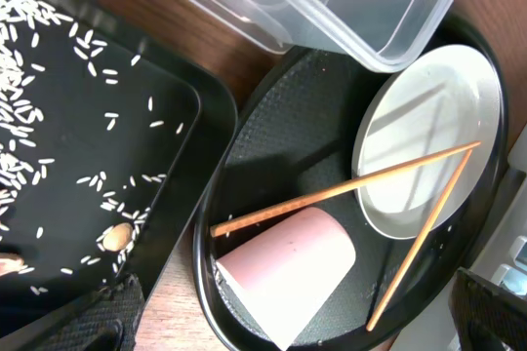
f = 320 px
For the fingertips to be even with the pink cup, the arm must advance 0.085 m.
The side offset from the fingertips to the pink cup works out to 0.009 m to the left.
